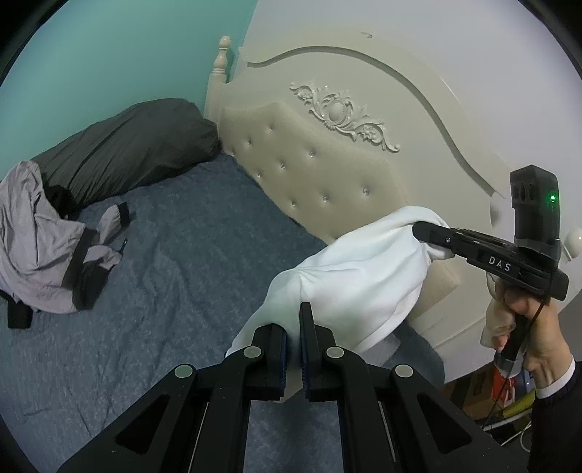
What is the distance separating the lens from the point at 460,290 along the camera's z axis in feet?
1.66

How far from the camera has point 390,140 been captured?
50.8cm

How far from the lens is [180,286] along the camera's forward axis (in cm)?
51.6

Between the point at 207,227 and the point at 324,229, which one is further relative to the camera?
the point at 324,229

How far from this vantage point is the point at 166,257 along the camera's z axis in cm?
55.7

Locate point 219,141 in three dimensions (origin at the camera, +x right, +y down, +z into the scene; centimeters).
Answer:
(-35.1, -51.2, 93.9)

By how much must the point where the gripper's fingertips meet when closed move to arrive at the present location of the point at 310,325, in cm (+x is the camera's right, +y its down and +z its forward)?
(0.8, 0.0, -3.3)

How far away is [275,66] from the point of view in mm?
621

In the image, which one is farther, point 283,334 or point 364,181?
point 364,181

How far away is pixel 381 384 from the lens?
2.50 inches

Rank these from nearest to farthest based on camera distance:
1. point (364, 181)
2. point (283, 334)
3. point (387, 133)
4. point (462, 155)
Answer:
point (283, 334)
point (462, 155)
point (387, 133)
point (364, 181)

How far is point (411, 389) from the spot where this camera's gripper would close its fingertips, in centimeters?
8.6

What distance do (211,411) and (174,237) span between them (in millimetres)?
661

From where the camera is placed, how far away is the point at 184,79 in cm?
75.0

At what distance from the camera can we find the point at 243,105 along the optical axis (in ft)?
2.62

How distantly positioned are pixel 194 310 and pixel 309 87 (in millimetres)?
731

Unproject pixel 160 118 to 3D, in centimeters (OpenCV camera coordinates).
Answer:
(-50.6, -50.0, 64.3)

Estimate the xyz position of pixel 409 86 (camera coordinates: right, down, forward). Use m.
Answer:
(0.299, -0.418, 0.403)

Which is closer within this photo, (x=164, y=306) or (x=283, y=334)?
(x=283, y=334)

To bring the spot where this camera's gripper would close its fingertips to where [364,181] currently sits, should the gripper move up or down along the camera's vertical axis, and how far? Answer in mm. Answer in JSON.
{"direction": "up", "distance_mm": 230}

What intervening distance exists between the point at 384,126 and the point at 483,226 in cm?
36.9

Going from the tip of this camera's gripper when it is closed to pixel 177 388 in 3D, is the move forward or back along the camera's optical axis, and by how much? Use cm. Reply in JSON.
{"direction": "back", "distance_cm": 7.6}

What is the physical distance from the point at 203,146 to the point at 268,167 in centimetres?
29.9

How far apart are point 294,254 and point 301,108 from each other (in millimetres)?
485

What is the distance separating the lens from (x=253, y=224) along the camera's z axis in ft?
2.40

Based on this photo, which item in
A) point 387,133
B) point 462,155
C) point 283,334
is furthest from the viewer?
point 387,133

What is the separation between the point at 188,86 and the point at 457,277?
4.406 ft
